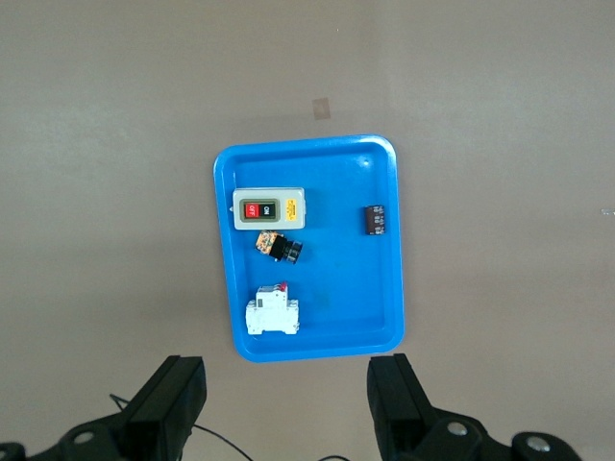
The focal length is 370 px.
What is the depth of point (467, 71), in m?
0.54
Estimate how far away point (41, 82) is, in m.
0.54
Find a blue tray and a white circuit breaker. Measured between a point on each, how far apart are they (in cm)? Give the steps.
Blue tray: pixel (344, 279), depth: about 58.9 cm
White circuit breaker: pixel (270, 312), depth: about 56.0 cm
Difference in the image plane: about 12.3 cm
Depth difference = 58.9 - 56.0 = 2.9 cm
Total distance = sqrt(difference in the image plane^2 + depth difference^2) = sqrt(12.3^2 + 2.9^2) = 12.6 cm
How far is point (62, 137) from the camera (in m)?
0.55
